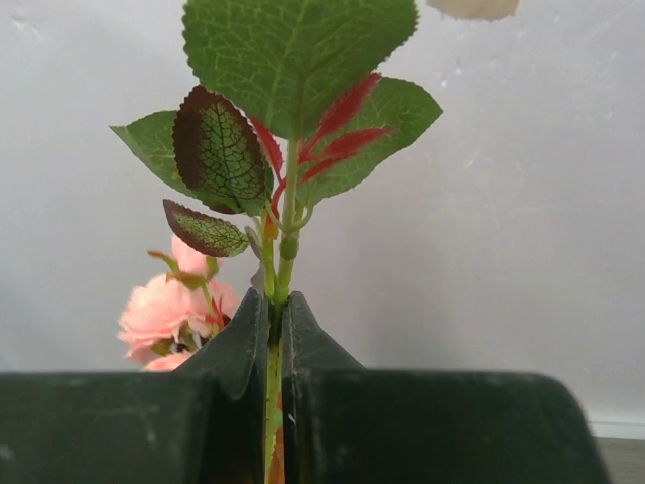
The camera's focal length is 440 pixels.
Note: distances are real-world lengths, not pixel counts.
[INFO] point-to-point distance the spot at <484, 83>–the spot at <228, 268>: 0.337 m
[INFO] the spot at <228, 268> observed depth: 0.530 m
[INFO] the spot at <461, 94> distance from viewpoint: 0.399 m
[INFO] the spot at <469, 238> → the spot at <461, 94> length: 0.152 m
